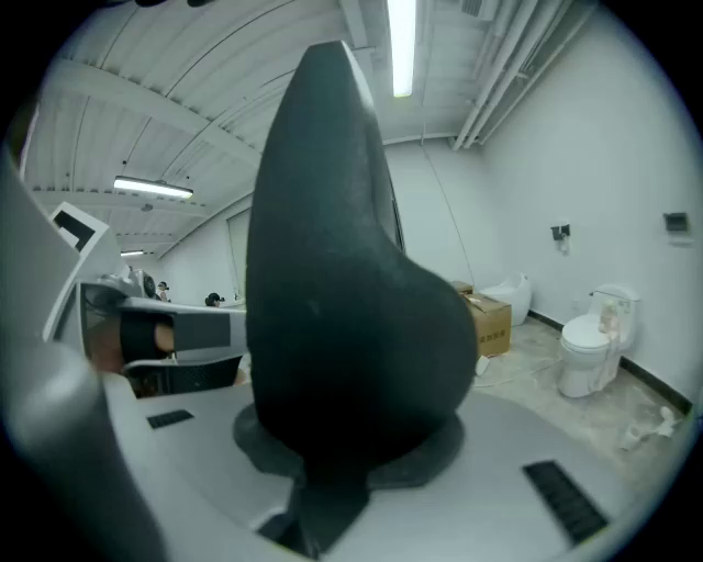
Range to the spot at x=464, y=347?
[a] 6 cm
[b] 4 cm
[a]
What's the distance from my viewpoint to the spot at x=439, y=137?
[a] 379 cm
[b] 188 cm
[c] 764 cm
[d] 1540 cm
[b]
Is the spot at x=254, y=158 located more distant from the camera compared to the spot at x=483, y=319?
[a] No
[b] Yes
[b]
